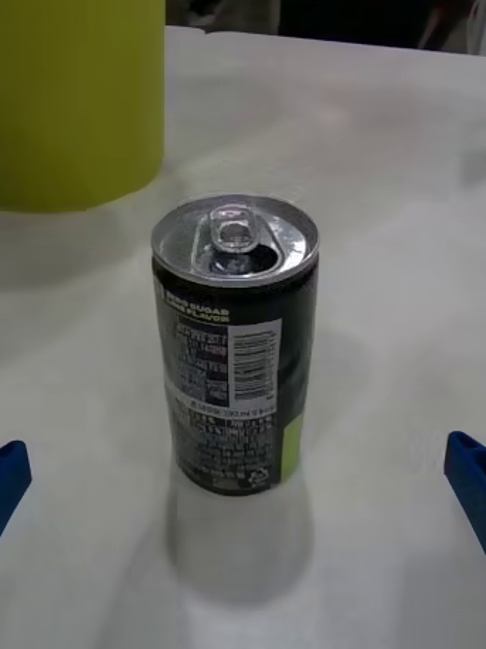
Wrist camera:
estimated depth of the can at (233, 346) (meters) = 0.166
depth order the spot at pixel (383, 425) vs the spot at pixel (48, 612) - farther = spot at pixel (383, 425)
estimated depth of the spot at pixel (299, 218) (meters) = 0.178
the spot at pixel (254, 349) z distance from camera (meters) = 0.167
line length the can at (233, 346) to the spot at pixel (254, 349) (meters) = 0.007
